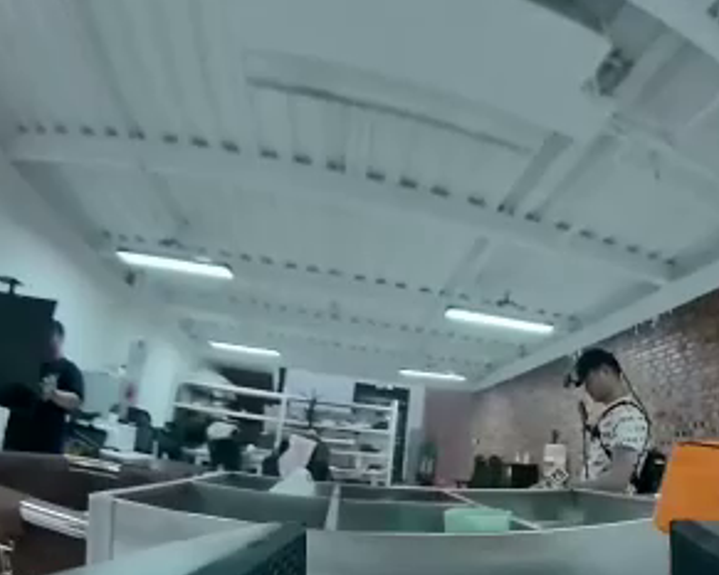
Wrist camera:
**Distance, the spot at [243, 154] to the spot at [154, 408]? (in meters) Digits only.**
4.23

**Could you estimate how far the spot at [255, 112] is from the camera? (in meters) Digits only.**
2.40

**Find the depth of the spot at [243, 154]. (in meters) Digits only.**
2.80

**Depth estimate for the spot at [154, 408], please. (in meters) Digits only.**
5.34

**Which is the closer of the two, the spot at [495, 356] or the spot at [361, 127]?**
spot at [361, 127]

